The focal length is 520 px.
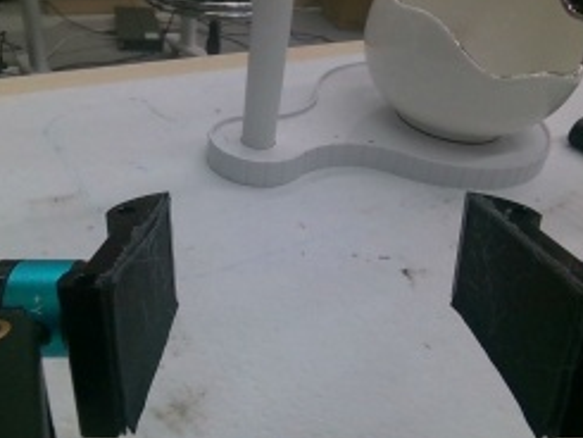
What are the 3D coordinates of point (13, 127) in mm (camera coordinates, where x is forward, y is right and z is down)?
(305, -168, -55)

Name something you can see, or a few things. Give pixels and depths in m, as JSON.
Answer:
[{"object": "bowl", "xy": [467, 58], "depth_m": 0.282}]

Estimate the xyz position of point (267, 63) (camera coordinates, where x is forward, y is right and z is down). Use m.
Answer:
(0.272, -0.013, -0.082)

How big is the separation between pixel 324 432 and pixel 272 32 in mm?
190

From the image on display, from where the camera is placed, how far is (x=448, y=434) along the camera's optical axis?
0.185 metres

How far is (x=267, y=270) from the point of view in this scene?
0.784 feet

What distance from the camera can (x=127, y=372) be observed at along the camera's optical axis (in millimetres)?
78

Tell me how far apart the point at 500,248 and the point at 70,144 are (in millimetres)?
269

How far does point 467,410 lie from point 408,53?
0.647 ft

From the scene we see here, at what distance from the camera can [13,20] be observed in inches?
81.31

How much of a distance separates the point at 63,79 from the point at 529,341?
365 mm

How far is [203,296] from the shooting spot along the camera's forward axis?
0.221 metres

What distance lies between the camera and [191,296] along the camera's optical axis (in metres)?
0.220

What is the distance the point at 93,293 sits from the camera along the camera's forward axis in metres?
0.071

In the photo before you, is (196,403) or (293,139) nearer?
(196,403)

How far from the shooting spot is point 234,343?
0.203m

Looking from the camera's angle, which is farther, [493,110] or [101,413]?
[493,110]

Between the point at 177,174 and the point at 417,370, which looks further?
the point at 177,174
